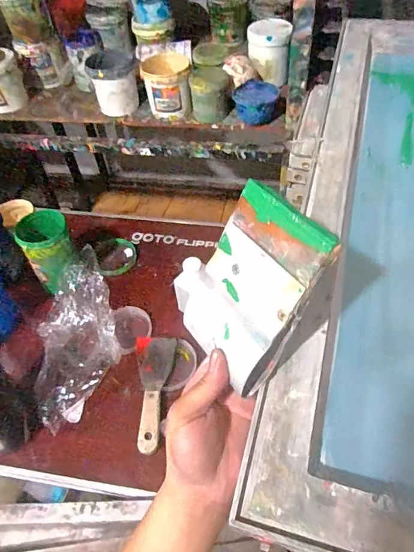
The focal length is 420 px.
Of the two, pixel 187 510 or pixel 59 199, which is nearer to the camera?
pixel 187 510

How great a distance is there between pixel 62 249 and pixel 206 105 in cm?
53.7

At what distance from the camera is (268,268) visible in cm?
27.4

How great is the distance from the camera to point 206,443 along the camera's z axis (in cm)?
28.4

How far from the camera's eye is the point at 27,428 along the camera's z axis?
0.675m

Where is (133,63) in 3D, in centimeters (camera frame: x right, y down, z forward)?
(-19.6, -56.5, 113.2)

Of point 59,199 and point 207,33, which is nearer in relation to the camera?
point 207,33

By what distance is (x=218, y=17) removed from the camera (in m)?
1.322

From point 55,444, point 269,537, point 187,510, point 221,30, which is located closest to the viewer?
point 269,537

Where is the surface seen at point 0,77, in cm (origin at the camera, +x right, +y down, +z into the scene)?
(-56.4, -54.5, 116.3)

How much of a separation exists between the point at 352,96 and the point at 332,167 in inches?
5.23

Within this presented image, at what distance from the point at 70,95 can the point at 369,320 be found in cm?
125.1

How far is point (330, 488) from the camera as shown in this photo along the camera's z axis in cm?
26.1

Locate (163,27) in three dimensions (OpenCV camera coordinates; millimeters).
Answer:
(-124, -710, 1215)

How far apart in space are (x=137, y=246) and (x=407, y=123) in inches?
24.63

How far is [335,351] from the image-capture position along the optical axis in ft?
1.114

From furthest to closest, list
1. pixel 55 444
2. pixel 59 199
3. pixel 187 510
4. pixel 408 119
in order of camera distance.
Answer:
pixel 59 199
pixel 55 444
pixel 408 119
pixel 187 510

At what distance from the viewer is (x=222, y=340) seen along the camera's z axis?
0.979ft

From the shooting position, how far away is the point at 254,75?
1.104 metres

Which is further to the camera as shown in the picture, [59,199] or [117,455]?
[59,199]

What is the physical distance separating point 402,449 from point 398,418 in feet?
0.071

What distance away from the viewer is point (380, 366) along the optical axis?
32.3cm

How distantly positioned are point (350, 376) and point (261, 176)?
0.825 metres
